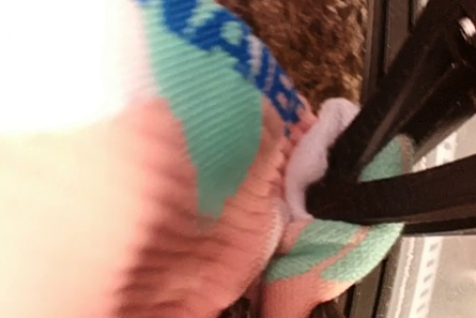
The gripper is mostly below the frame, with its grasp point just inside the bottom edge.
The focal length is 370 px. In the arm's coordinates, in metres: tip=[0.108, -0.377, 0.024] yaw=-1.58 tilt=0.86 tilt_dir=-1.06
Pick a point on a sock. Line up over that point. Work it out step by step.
Sock: pixel (205, 124)
Going straight down, the gripper lands at: (278, 305)
Gap right in the image ~ -0.014 m
Gap up in the image ~ 0.050 m
Image right, in the arm's axes = (cos(yaw), sin(yaw)) = (cos(-1.58), sin(-1.58)) = (-0.009, -1.000)
Image up, in the arm's axes = (-sin(yaw), cos(yaw)) = (1.000, -0.009)
Move = gap right * image right + gap up * image up = -0.014 * (-0.009, -1.000) + 0.050 * (1.000, -0.009) = (0.050, 0.014) m
Target = tip + move = (0.108, -0.377) + (0.050, 0.014) = (0.158, -0.363) m
Distance to move = sqrt(0.050**2 + 0.014**2) = 0.052 m
Lined up already (within 0.02 m)? 0.052 >= 0.02, so no
